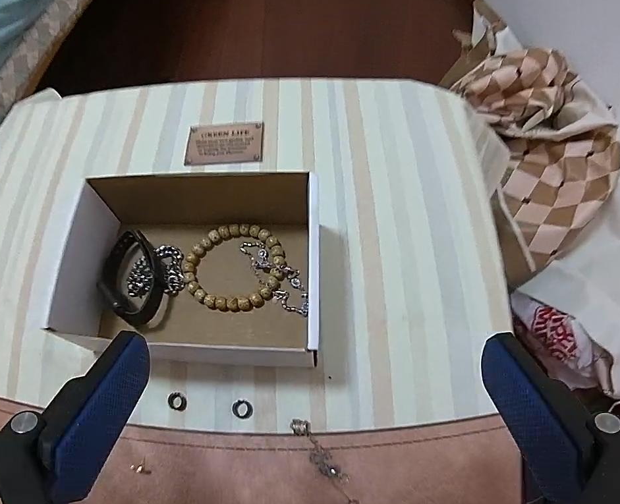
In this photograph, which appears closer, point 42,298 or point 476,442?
point 476,442

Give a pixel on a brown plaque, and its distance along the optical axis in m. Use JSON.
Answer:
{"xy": [225, 145], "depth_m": 0.371}

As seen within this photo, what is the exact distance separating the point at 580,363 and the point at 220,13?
4.591 feet

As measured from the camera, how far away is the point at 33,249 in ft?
1.08

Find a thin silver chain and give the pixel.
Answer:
(328, 460)

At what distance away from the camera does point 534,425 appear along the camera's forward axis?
7.6 cm

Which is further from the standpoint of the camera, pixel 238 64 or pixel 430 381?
pixel 238 64

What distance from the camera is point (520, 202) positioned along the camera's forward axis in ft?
2.10

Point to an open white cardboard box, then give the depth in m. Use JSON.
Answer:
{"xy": [315, 233], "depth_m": 0.250}

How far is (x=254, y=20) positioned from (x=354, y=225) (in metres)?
1.12

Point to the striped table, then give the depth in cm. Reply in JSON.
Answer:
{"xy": [396, 194], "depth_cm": 34.4}

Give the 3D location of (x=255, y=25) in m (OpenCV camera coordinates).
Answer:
(-0.178, -0.718, 1.146)

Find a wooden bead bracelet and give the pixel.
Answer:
[234, 265]

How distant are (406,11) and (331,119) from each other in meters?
1.09

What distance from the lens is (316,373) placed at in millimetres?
284

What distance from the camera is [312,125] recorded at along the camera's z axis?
378 mm

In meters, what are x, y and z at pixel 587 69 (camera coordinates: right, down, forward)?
(0.612, -0.388, 0.673)

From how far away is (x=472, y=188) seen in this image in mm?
345

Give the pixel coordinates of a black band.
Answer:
[120, 279]

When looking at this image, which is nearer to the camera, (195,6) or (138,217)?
(138,217)

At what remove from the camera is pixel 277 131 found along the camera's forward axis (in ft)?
1.23

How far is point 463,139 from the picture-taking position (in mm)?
370

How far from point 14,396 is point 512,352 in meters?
0.37
